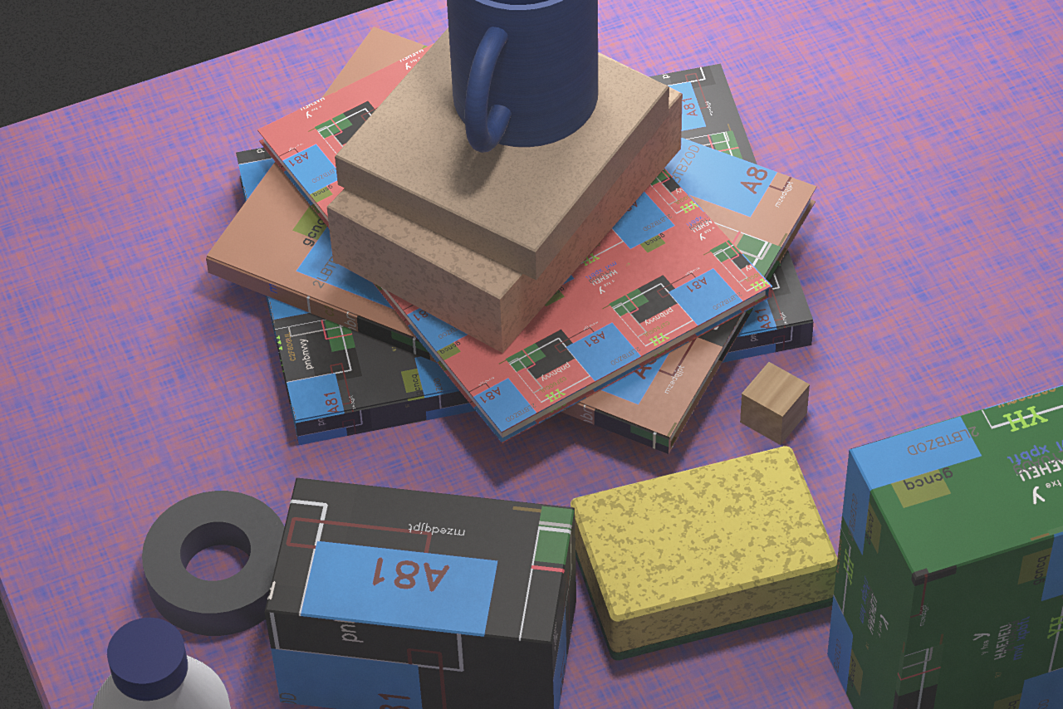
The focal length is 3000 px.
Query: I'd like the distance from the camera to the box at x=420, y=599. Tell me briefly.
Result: 4.2 feet, roughly.
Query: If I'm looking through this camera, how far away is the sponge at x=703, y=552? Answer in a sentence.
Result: It's 4.3 feet away.
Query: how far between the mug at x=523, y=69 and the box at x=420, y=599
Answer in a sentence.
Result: I get 0.8 feet.
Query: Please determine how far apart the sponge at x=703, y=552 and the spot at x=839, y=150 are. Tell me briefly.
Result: About 0.9 feet, straight-line.
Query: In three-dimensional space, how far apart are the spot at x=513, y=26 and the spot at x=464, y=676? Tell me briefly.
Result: Approximately 0.9 feet.
